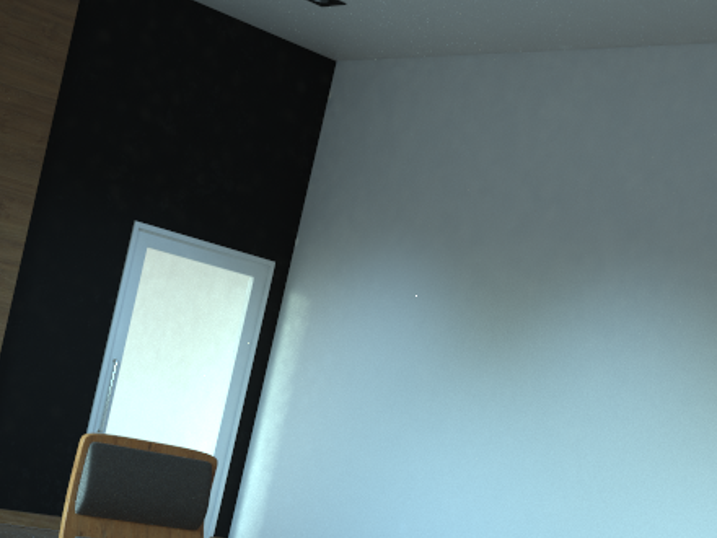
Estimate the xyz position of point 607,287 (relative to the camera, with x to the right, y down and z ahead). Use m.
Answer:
(1.44, 0.11, 8.36)

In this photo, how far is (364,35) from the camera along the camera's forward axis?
9910 mm

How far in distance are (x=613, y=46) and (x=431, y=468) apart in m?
2.82

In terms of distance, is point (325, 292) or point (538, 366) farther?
point (325, 292)

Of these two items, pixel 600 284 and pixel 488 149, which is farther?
pixel 488 149

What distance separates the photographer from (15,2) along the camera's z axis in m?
9.18

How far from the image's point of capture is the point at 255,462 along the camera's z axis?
34.6ft

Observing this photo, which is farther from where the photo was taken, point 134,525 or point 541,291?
point 541,291

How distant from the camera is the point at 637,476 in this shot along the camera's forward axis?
785cm

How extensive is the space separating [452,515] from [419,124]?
2750mm

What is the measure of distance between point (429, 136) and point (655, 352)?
2.61 meters

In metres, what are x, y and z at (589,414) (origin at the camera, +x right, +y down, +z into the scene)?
(1.33, 0.84, 8.23)

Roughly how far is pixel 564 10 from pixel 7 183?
3.61 m

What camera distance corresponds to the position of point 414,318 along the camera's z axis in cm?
957

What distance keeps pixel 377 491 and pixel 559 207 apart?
224cm

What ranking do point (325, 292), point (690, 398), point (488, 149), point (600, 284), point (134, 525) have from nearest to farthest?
point (134, 525) → point (690, 398) → point (600, 284) → point (488, 149) → point (325, 292)

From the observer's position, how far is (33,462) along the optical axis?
9.56 m

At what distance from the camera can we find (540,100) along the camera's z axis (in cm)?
914

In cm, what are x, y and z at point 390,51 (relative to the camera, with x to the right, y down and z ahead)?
(22, -149, 1019)

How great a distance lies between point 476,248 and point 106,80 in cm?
268

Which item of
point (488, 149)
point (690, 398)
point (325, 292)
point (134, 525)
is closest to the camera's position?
point (134, 525)

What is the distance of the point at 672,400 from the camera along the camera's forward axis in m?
7.81

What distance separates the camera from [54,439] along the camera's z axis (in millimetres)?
9645
